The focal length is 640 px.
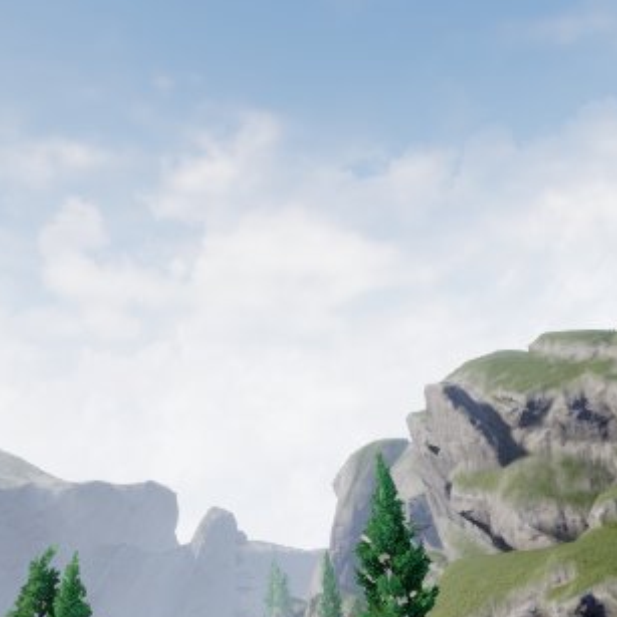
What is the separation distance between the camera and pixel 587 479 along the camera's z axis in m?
73.4

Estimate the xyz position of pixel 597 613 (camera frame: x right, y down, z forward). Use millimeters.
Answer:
(22683, 22663, 52653)

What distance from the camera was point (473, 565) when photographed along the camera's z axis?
6954 centimetres

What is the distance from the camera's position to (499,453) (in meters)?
81.3

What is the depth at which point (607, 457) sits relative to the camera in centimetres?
7395

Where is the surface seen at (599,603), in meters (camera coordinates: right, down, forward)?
(22.94, 22.02, 52.76)

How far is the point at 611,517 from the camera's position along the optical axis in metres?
62.5

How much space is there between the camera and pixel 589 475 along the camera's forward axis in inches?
2905

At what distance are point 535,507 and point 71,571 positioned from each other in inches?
2022

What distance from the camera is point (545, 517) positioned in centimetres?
7176

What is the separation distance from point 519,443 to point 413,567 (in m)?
54.1

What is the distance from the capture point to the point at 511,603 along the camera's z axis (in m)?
58.6

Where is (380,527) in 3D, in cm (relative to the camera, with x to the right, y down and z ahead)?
(367, 969, 3210)

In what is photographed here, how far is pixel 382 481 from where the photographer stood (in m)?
33.2
